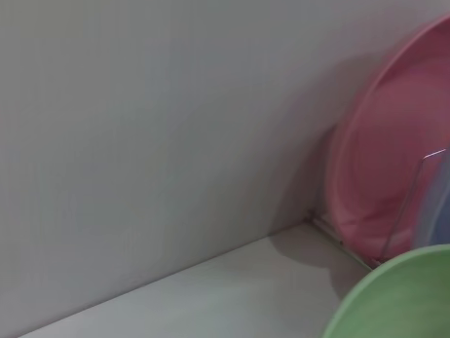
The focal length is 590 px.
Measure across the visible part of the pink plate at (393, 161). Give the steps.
Real size: about 17.5 cm
Edge pixels: (349, 250), (445, 18)
Apparent size = sqrt((445 - 349)^2 + (250 - 18)^2) = 251 px
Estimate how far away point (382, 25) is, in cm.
44.1
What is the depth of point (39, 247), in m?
0.395
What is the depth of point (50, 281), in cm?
41.9
